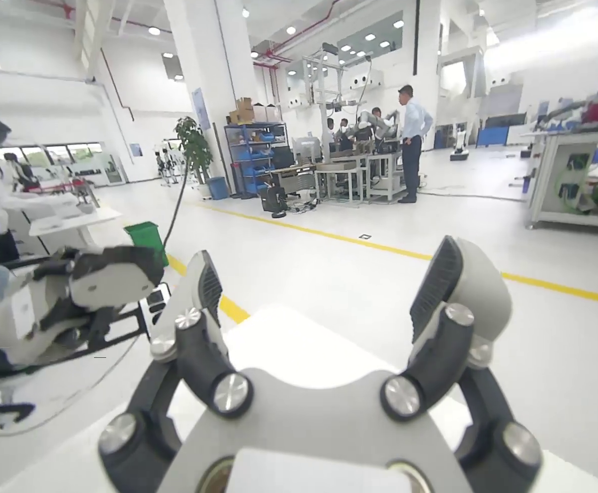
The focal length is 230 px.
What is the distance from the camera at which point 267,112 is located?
4.949 meters

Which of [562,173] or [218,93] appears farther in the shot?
[218,93]

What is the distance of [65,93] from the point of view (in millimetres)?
5722

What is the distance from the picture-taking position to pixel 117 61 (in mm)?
5802

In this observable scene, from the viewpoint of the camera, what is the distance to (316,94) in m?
3.842

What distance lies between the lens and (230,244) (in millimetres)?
2929

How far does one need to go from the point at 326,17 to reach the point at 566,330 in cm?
778.7

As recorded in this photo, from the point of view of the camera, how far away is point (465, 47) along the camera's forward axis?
15.687ft

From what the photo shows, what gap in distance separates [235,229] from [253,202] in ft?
5.287

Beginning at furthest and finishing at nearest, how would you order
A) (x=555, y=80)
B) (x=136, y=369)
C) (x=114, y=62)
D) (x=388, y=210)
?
(x=114, y=62) > (x=555, y=80) > (x=388, y=210) > (x=136, y=369)

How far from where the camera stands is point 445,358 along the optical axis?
5.9cm

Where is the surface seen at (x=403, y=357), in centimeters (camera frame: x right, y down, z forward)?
(55.9, 58.9, 117.1)

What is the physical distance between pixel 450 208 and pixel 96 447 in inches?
148.95

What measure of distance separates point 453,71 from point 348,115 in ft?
10.486

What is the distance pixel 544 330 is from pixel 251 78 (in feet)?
20.189

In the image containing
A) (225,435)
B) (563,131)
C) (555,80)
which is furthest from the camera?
(555,80)

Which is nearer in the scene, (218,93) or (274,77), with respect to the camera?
(218,93)

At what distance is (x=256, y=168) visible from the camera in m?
5.006

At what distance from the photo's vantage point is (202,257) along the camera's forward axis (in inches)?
4.43

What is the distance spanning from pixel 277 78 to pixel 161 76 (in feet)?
10.393

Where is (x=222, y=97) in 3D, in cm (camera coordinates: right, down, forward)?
(-158.3, -314.5, 471.9)

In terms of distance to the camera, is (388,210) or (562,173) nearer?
(562,173)

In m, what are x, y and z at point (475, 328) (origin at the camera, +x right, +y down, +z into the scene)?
(0.058, 0.027, 0.070)
